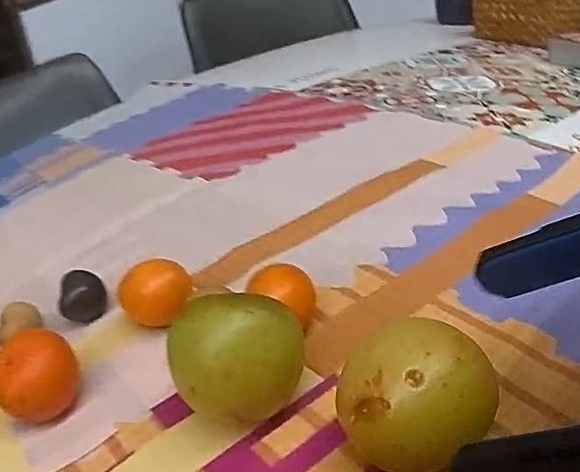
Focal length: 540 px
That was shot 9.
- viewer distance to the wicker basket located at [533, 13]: 0.736 metres
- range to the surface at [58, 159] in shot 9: 0.583 metres
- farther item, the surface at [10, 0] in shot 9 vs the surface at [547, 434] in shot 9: the surface at [10, 0] in shot 9
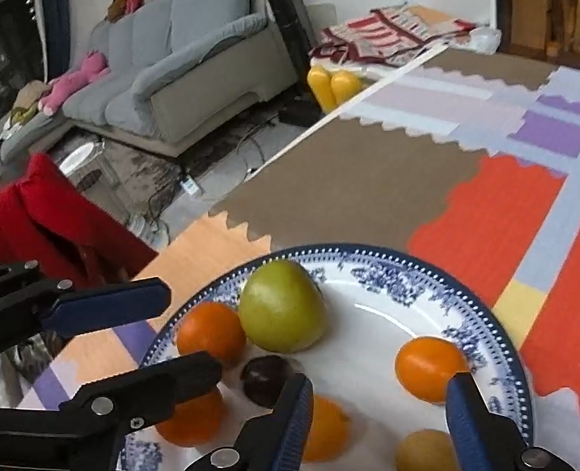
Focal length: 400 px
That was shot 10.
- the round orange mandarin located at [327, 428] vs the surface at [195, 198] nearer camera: the round orange mandarin located at [327, 428]
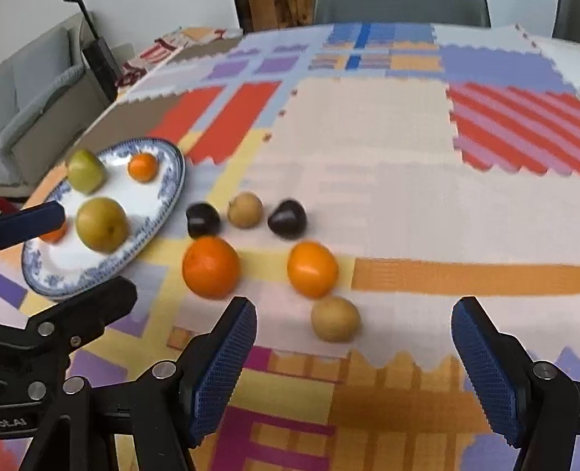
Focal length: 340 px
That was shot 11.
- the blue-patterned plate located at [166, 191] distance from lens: 0.306 metres
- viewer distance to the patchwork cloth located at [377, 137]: 0.310 metres
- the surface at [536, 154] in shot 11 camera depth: 0.254 metres
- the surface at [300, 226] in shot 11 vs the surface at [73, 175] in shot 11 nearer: the surface at [300, 226] in shot 11
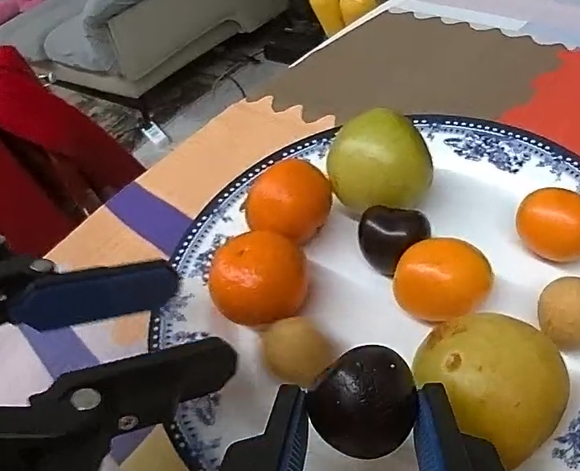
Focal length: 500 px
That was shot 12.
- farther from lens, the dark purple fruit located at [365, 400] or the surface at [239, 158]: the surface at [239, 158]
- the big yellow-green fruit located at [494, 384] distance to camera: 0.118 metres
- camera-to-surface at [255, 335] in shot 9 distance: 0.171 metres
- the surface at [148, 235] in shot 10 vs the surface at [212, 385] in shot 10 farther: the surface at [148, 235] in shot 10
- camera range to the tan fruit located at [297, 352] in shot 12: 0.166 metres
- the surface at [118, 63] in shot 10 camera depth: 2.948 metres
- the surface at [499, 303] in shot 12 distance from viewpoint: 0.182 metres
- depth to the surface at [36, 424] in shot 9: 0.207 metres
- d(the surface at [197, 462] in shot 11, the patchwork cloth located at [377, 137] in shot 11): 0.303 metres
